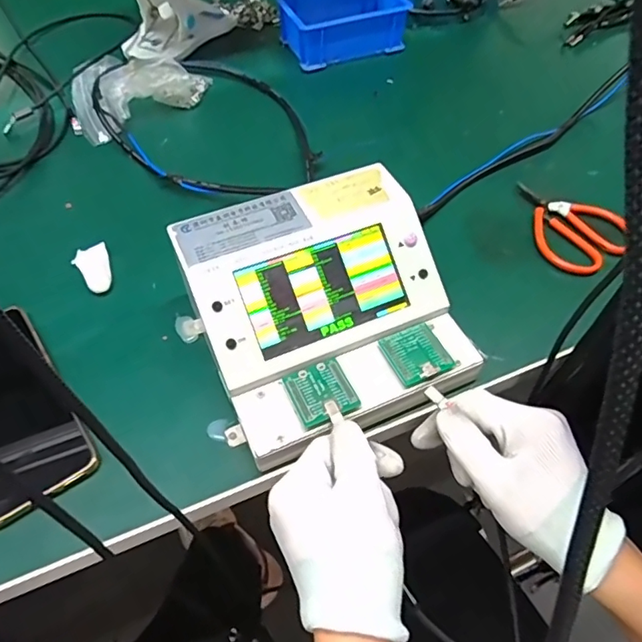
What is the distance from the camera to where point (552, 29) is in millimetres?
691

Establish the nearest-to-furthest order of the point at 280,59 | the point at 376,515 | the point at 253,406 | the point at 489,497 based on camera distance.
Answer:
the point at 376,515 < the point at 489,497 < the point at 253,406 < the point at 280,59

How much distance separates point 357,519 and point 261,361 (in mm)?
120

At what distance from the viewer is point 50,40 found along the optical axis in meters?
0.674

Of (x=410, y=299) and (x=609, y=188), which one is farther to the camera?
(x=609, y=188)

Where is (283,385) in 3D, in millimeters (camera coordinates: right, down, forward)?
(-25, 43, 352)

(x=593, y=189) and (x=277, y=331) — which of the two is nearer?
(x=277, y=331)

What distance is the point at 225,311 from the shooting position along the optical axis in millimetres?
347

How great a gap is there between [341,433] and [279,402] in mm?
50

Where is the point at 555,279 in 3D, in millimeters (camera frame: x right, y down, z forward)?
(195, -35, 442)

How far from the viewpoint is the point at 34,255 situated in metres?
0.456

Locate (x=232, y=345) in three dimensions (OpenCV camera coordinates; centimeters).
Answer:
(-5.8, 1.6, 34.6)

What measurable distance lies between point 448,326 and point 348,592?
191 millimetres

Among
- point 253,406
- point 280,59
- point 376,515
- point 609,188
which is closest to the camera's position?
point 376,515

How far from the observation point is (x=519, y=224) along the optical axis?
1.568 feet

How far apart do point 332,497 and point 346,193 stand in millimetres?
211

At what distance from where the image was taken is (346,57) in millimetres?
638

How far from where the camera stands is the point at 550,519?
11.89 inches

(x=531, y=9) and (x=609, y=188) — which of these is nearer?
(x=609, y=188)

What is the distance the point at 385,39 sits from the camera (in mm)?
639

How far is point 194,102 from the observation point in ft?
1.954

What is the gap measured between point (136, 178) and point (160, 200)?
4.3 centimetres

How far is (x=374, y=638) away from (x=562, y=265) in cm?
32.7
